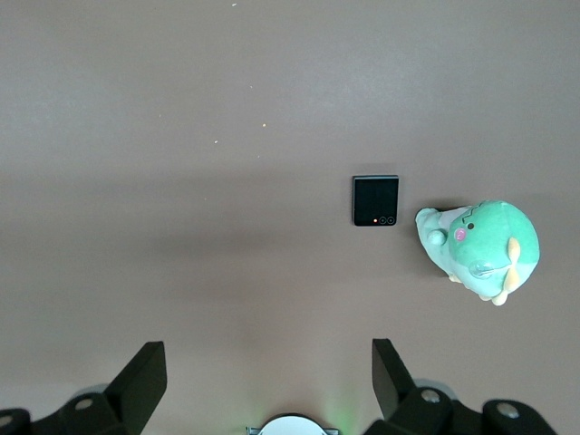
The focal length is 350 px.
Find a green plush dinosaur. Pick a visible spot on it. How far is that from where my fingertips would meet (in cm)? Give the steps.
Where the fingertips would meet: pixel (269, 346), depth ~ 16.4 cm
Green plush dinosaur: pixel (484, 244), depth ~ 41.9 cm
Forward = object depth - fingertip depth = 41.9 - 16.4 = 25.5 cm
Right of the fingertips ~ 24.2 cm
Down from the fingertips ~ -2.9 cm
Straight-line distance = sqrt(forward**2 + right**2 + down**2) = sqrt(25.5**2 + 24.2**2 + (-2.9)**2) = 35.3 cm
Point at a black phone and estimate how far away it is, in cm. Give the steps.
Pixel: (375, 192)
Edge pixels: (375, 176), (375, 225)
Apparent size = 225 - 176 = 49 px
Physical size ~ 8.2 cm
Depth = focal length * physical size / apparent size = 350 * 8.2 / 49 = 58.6 cm
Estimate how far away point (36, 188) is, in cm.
60.0
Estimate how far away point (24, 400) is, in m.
0.719
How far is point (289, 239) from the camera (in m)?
0.606
